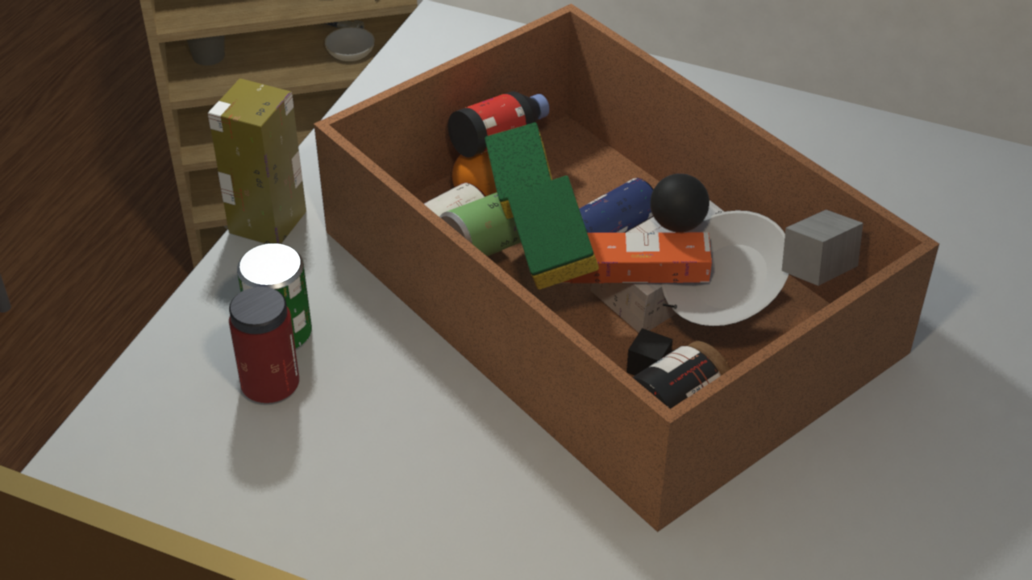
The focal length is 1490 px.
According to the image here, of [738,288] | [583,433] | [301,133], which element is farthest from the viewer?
[301,133]

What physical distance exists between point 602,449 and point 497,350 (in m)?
0.17

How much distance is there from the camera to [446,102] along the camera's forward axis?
1861mm

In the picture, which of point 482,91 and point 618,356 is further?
point 482,91

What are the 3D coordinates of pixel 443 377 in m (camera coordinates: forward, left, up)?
(1.690, 0.083, -0.099)

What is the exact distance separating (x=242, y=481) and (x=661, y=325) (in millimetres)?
515

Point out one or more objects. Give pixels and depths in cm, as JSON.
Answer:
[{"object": "bottle", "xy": [493, 120], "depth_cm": 181.7}, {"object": "sponge", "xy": [517, 162], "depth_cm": 172.7}]

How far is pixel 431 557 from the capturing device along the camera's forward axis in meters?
1.51

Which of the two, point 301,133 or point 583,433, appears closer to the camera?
point 583,433

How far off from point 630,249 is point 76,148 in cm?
212.4

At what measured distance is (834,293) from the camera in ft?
5.77

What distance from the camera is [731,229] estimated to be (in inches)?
67.35

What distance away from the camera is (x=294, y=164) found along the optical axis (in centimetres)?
182.5

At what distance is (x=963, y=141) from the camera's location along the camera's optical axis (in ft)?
6.57

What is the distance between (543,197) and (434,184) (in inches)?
11.80

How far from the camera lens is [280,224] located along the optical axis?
183.4 centimetres

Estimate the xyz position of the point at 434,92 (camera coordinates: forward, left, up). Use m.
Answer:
(1.837, 0.100, 0.243)

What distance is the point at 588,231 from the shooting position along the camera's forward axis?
70.76 inches
